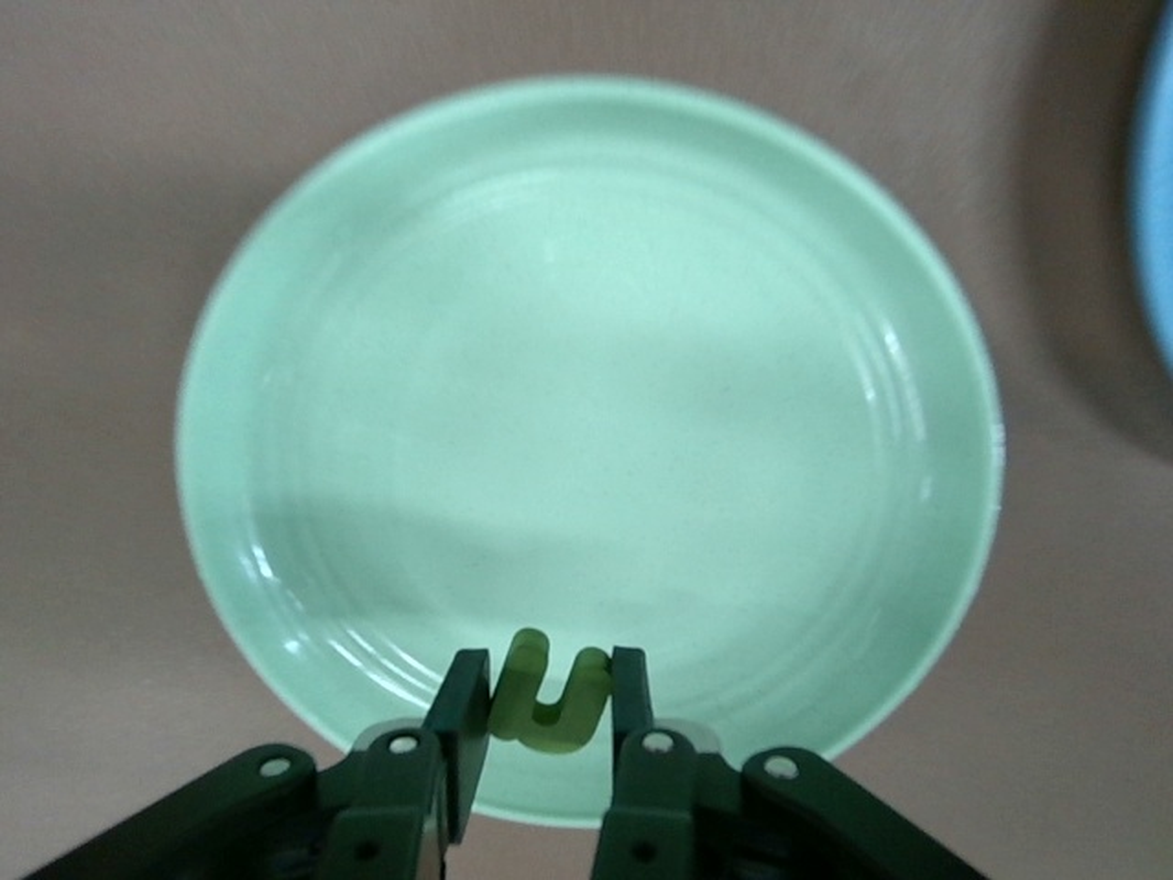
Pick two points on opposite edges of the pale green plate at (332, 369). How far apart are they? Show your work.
Actual size ≈ 18.9 cm
Edges: (179, 401), (1003, 435)
Size in pixels = sqrt((1003 - 179)^2 + (435 - 401)^2) = 825 px
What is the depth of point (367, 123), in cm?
16.6
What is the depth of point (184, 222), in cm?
17.5
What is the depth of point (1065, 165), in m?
0.167
